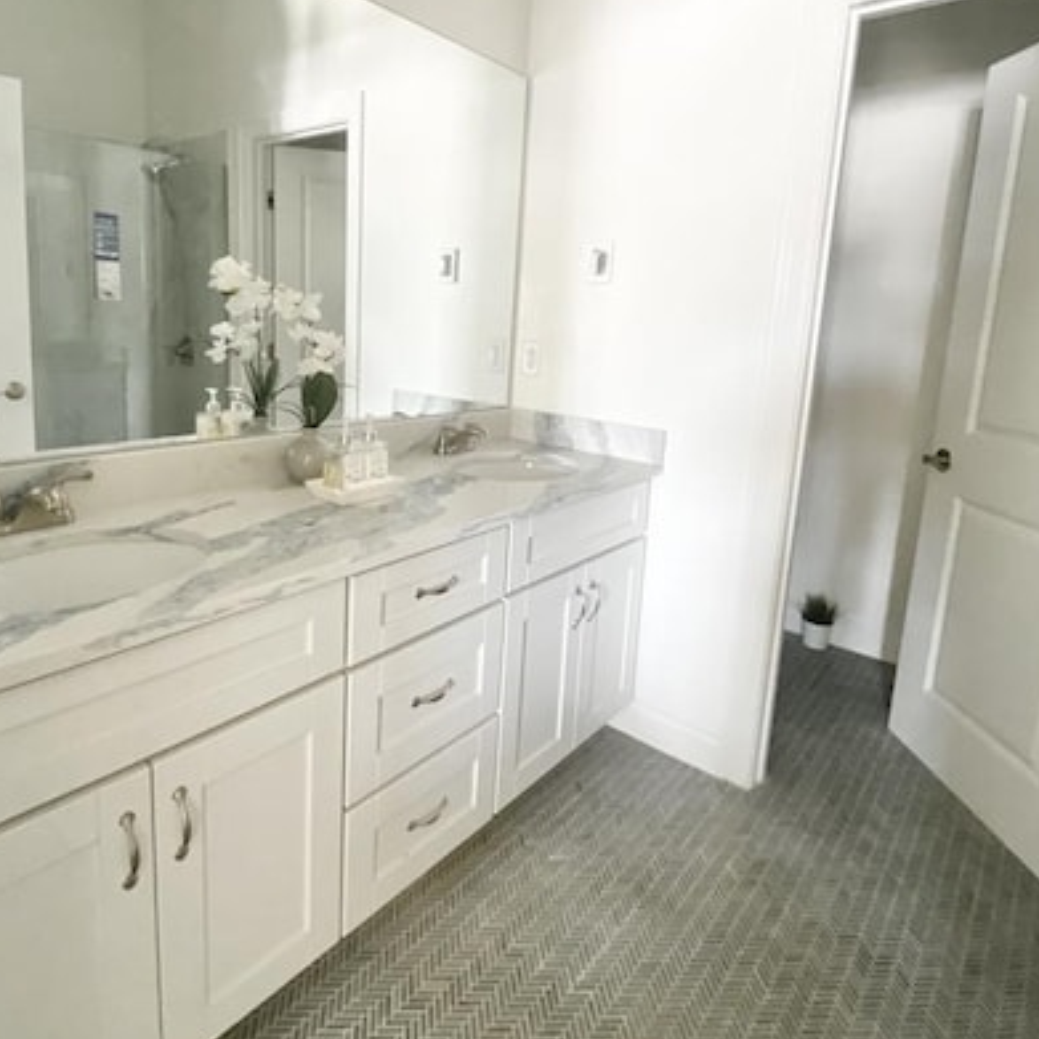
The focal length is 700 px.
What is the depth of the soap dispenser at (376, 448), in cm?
164.0
